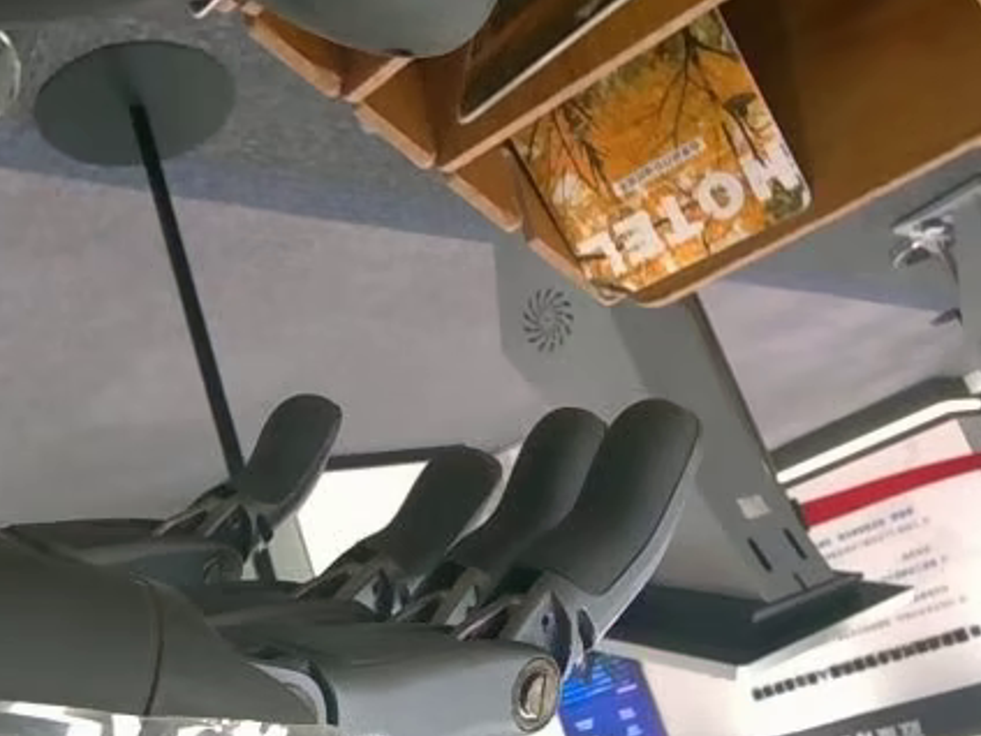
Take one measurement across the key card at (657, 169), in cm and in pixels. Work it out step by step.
Actual size ≈ 5.0 cm
Edges: (557, 225), (769, 108)
Size in the image = √((769 - 557)² + (225 - 108)²) = 242 px
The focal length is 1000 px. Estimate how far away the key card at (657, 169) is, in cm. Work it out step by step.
Distance = focal length × actual size / size in the image = 1000 × 5.0 / 242 = 20.7 cm
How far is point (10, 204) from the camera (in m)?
1.55
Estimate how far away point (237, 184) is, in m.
1.67
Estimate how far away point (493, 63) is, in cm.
15.2
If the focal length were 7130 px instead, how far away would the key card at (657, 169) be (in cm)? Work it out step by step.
Distance = focal length × actual size / size in the image = 7130 × 5.0 / 242 = 147.3 cm
